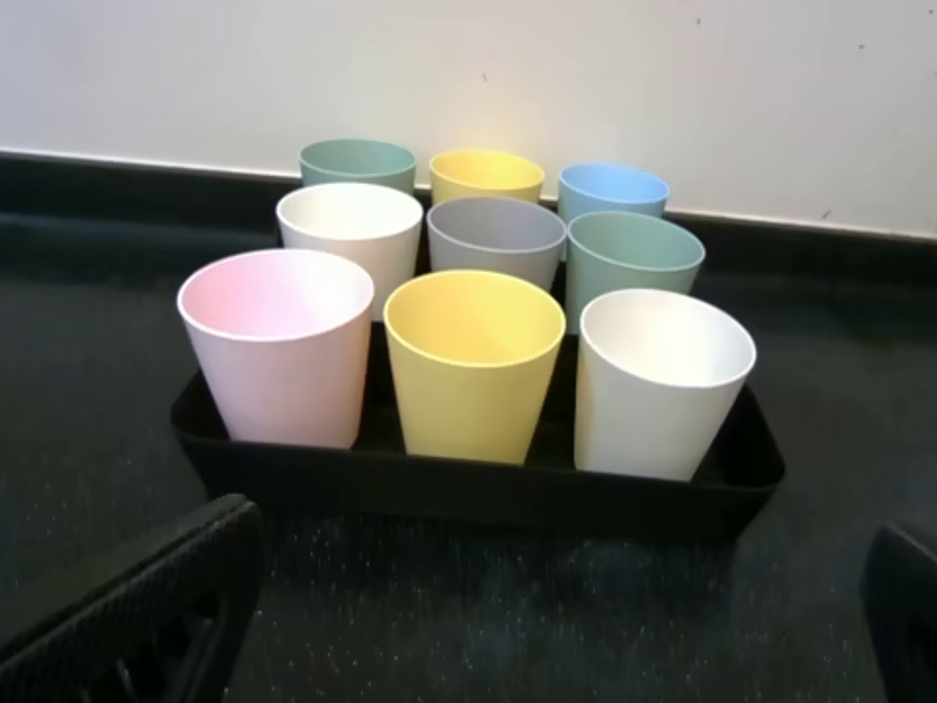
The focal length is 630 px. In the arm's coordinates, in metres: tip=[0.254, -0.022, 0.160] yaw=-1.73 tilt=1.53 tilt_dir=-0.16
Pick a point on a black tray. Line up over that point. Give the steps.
Black tray: pixel (477, 495)
Spot straight below the gripper: below the image
Offset right in the image ≈ -0.018 m
Offset up in the image ≈ 0.133 m
Image right, in the arm's axes = (cos(yaw), sin(yaw)) = (cos(-1.73), sin(-1.73)) = (-0.159, -0.987)
Image up, in the arm's axes = (-sin(yaw), cos(yaw)) = (0.987, -0.159)
Move = offset right · image right + offset up · image up = -0.018 · (-0.159, -0.987) + 0.133 · (0.987, -0.159) = (0.134, -0.003) m
Target = tip + move = (0.254, -0.022) + (0.134, -0.003) = (0.388, -0.025) m
Length of the move = √(0.134² + (-0.003)²) = 0.134 m
Lined up already (within 0.02 m)? 0.134 ≥ 0.02, so no
